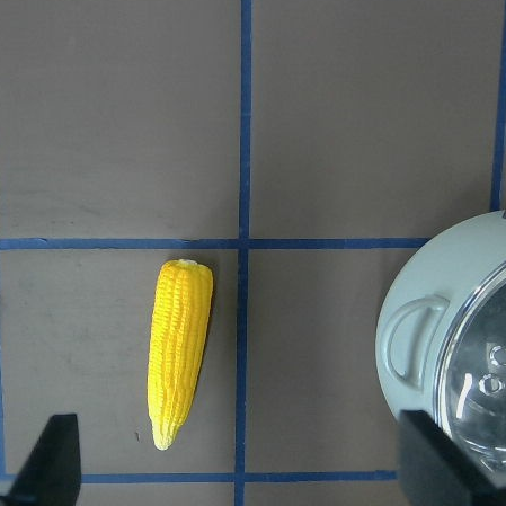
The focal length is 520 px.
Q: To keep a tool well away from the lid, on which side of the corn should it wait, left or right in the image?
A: left
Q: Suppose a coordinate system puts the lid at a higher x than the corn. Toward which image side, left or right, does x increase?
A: right
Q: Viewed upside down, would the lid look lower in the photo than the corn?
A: no
